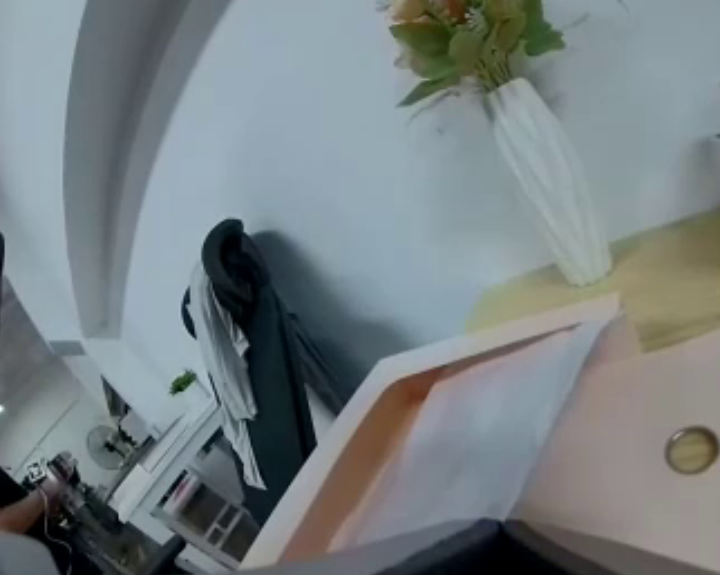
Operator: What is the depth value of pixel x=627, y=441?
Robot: 5.2 inches
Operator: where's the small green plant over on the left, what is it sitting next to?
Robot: next to the hanging clothes
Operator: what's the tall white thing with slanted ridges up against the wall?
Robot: It's a white ridged vase.
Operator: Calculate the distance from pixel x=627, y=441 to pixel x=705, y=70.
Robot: 15.2 inches
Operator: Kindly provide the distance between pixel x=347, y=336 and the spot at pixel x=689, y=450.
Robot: 27.1 inches
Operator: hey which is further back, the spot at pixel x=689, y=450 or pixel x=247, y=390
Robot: Pixel x=247, y=390
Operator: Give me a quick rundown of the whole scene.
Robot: A tilted indoor view shows an open pale pink box with a whitish sheet in it, close to the camera, near a wooden surface holding a vase of flowers. Dark and grey clothes hang on the pale wall behind. At the lower left there's a fan, a white table or shelf unit and part of a person's arm.
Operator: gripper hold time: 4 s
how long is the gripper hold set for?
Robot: 4 s
